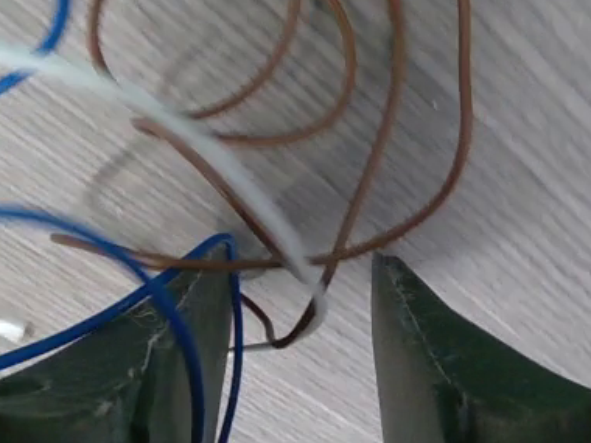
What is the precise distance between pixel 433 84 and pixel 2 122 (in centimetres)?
8.5

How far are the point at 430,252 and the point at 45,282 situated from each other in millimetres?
89

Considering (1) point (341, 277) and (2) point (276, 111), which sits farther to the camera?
(1) point (341, 277)

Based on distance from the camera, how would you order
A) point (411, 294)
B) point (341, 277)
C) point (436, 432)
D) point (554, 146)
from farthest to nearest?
point (341, 277)
point (554, 146)
point (411, 294)
point (436, 432)

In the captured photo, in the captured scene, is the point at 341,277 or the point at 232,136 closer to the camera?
the point at 232,136

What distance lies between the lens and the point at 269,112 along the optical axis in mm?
131

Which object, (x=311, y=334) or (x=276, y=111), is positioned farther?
(x=311, y=334)

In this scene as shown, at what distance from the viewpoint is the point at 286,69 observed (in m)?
0.125

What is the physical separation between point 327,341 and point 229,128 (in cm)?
6.4

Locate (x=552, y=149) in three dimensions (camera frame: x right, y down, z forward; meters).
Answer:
(0.052, -0.015, 0.135)

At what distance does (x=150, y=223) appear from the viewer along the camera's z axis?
0.485 feet

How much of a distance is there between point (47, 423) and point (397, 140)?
9.9 cm

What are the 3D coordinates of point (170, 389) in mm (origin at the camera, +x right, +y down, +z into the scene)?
(-15, 21, 85)

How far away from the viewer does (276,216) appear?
146mm

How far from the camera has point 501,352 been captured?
0.292 ft

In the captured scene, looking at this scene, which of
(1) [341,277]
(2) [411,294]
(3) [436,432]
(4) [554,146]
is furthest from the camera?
(1) [341,277]

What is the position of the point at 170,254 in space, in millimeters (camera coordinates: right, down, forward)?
(-28, 7, 153)

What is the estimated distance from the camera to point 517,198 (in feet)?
0.466

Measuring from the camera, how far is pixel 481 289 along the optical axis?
15.8cm

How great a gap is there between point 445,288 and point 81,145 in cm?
8.7

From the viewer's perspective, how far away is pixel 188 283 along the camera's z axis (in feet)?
0.386

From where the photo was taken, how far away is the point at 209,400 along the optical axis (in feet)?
0.385
